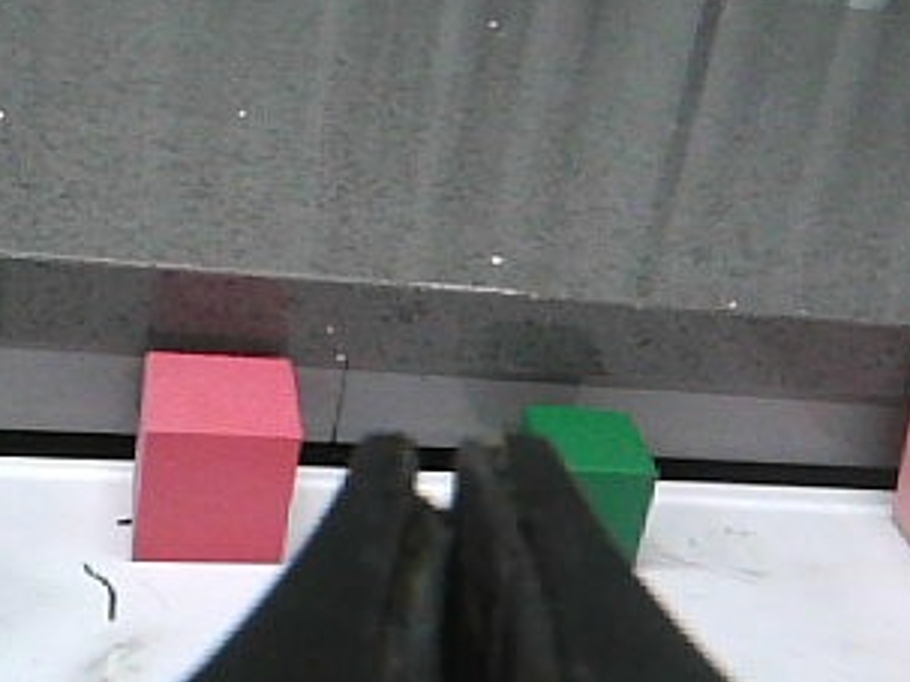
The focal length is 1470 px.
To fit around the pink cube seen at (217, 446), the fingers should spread 6.0 centimetres.
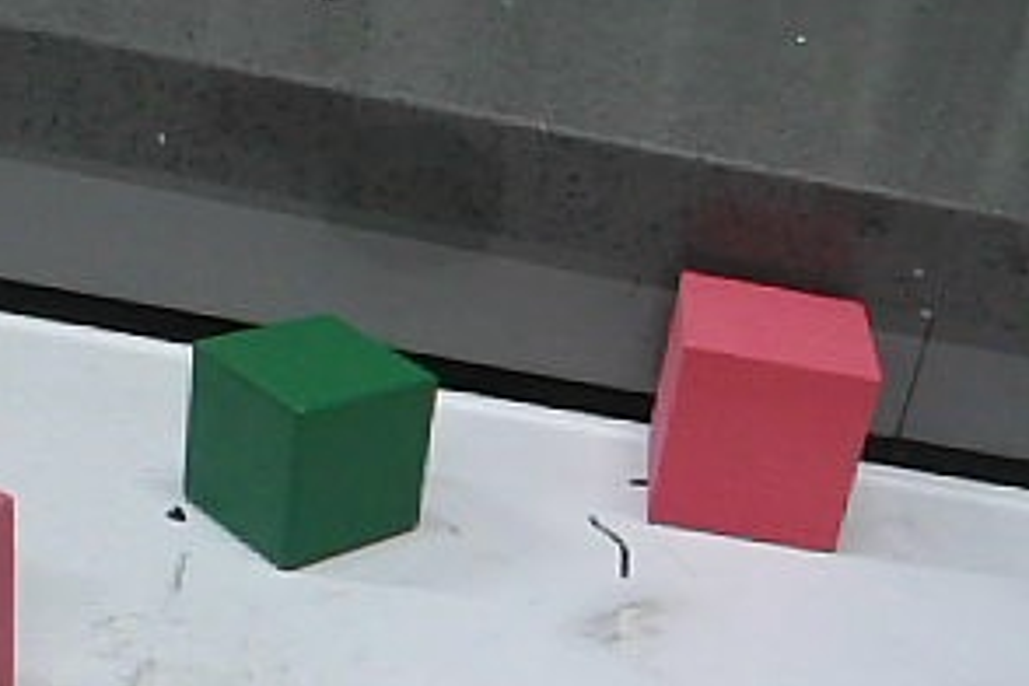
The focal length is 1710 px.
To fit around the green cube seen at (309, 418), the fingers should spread 6.3 centimetres.
